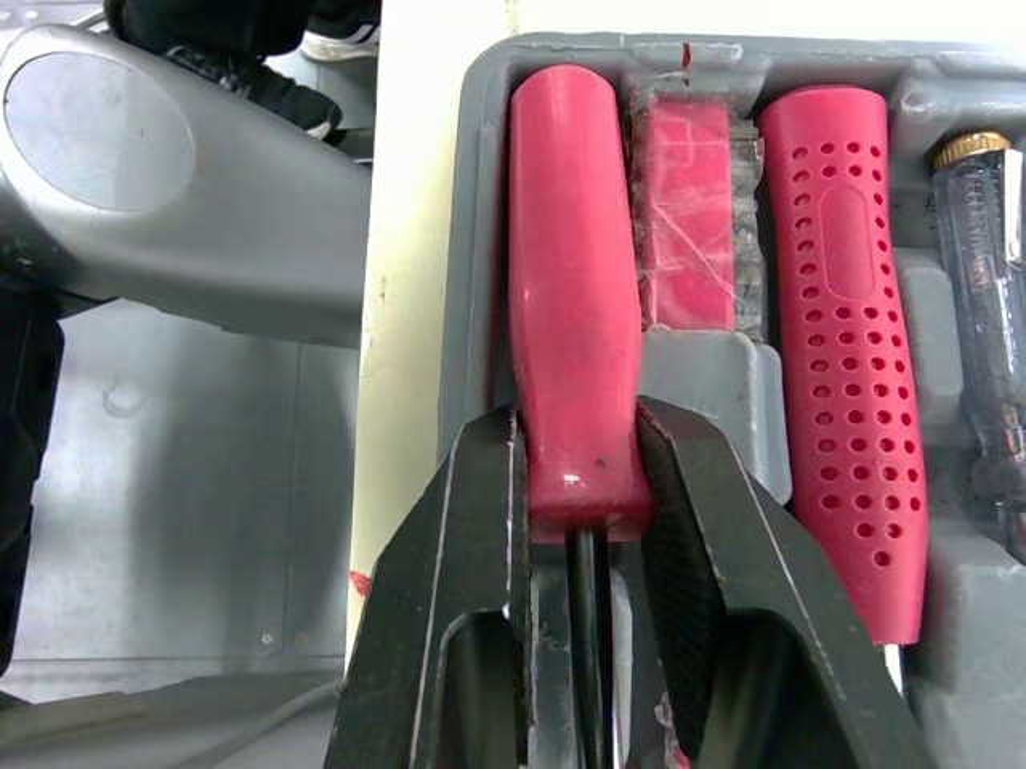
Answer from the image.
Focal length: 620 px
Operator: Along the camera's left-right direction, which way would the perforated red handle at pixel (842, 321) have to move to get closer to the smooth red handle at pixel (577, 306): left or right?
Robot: left
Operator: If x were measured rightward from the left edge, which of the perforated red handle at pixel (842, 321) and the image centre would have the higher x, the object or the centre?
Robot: the object
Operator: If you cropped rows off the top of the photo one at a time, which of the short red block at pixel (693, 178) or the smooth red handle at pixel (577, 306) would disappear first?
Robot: the short red block
